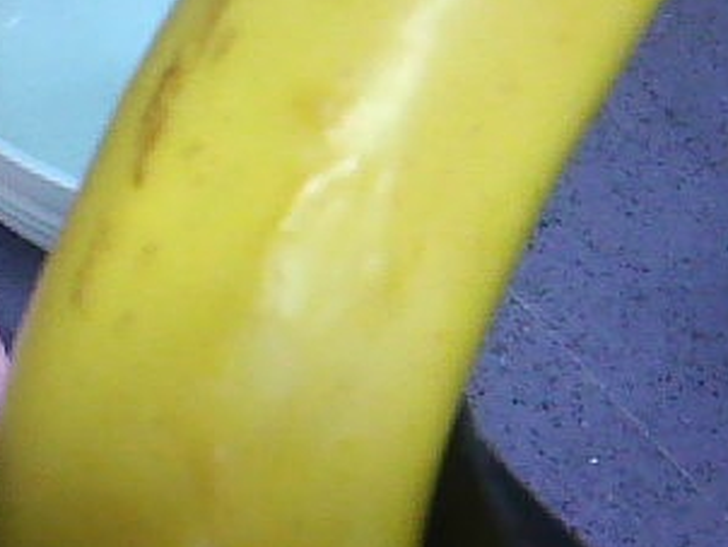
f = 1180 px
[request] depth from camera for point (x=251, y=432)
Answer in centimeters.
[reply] 9.3 cm.
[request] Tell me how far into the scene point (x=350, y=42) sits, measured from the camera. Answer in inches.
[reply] 3.8 in.
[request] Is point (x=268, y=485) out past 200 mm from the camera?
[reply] No.
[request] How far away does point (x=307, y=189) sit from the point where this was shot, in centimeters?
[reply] 9.4 cm.
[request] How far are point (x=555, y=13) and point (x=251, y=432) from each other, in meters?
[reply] 0.043 m.
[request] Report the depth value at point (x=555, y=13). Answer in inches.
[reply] 4.0 in.
